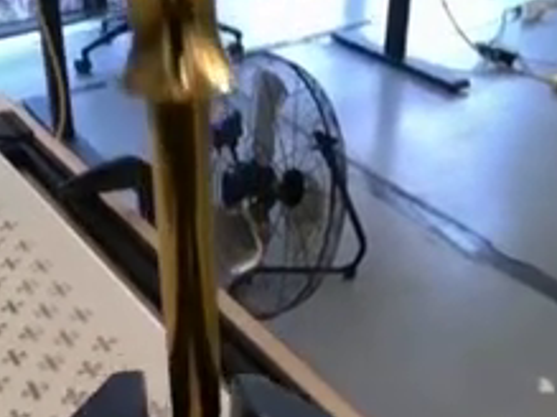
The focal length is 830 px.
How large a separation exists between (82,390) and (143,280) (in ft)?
1.002

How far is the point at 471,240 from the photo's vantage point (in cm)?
225.7

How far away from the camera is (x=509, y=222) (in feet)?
7.673

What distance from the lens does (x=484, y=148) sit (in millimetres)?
2735

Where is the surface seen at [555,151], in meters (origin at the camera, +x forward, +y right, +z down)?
(2.712, 0.816, -0.166)

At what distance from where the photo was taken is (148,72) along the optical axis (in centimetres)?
7.7

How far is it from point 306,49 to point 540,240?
5.366ft

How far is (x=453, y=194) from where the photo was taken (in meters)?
2.467

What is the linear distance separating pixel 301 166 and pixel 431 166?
865 millimetres

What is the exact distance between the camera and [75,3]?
11.532ft

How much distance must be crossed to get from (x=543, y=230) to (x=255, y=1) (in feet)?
7.562

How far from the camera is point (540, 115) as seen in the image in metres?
2.944

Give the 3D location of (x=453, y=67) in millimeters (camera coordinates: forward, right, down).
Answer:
(3339, 637, -527)

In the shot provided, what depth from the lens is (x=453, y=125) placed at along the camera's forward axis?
9.492 ft

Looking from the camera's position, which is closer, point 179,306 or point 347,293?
point 179,306

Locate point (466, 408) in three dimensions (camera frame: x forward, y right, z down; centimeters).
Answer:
(168.7, 35.8, 39.4)

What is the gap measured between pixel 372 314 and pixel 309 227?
0.258 meters

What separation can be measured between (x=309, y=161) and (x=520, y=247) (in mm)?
657

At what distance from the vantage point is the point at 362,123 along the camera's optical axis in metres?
2.909
